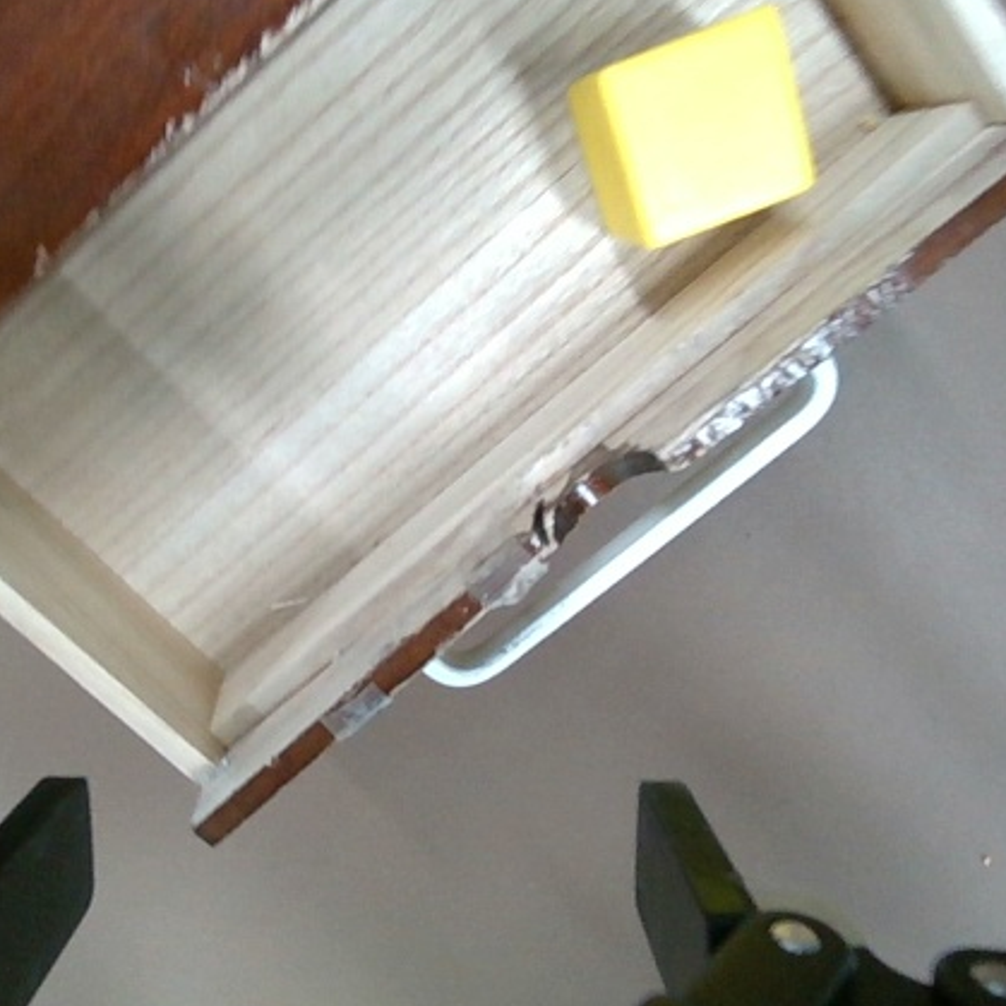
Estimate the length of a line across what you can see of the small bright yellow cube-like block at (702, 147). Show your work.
Real size ≈ 4.8 cm
Endpoints: (665, 45), (729, 219)
Apparent size = √((729 - 665)² + (219 - 45)²) = 185 px
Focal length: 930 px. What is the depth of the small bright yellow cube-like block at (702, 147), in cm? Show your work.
Distance from the camera = focal length × real size / apparent size = 930 × 4.8 / 185 = 24.1 cm
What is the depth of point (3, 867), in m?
0.120
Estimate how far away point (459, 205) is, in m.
0.299
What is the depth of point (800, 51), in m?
0.287
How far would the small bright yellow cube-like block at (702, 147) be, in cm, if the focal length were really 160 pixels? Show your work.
Distance from the camera = focal length × real size / apparent size = 160 × 4.8 / 185 = 4.2 cm
